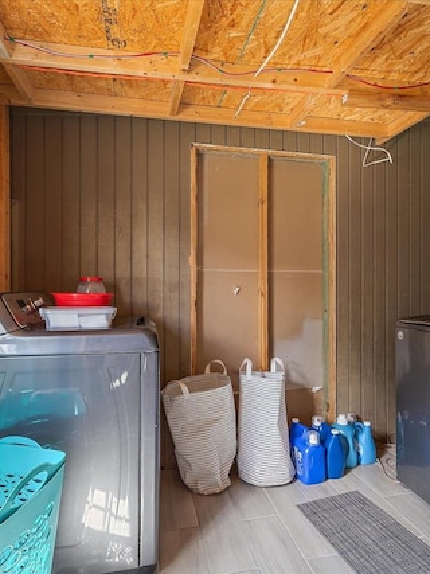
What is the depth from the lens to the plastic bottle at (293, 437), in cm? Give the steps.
Opposite edges: (308, 427), (293, 463)
True size parallel to the image plane ≈ 24.6 cm
Size in the image = √((308 - 293)² + (463 - 427)²) = 39 px
Focal length ≈ 380 px
Depth = focal length · true size / size in the image = 380 · 24.6 / 39 = 239.7 cm
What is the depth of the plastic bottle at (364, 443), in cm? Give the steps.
Opposite edges: (363, 421), (368, 465)
True size parallel to the image plane ≈ 29.2 cm
Size in the image = √((368 - 363)² + (465 - 421)²) = 44 px
Depth = focal length · true size / size in the image = 380 · 29.2 / 44 = 252.2 cm
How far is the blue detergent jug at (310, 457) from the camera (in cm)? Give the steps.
Opposite edges: (308, 429), (311, 484)
True size parallel to the image plane ≈ 33.2 cm
Size in the image = √((311 - 308)² + (484 - 429)²) = 55 px
Depth = focal length · true size / size in the image = 380 · 33.2 / 55 = 229.4 cm
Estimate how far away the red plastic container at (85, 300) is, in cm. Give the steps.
Opposite edges: (52, 299), (113, 300)
True size parallel to the image plane ≈ 26.4 cm
Size in the image = √((113 - 52)² + (300 - 299)²) = 61 px
Depth = focal length · true size / size in the image = 380 · 26.4 / 61 = 164.5 cm
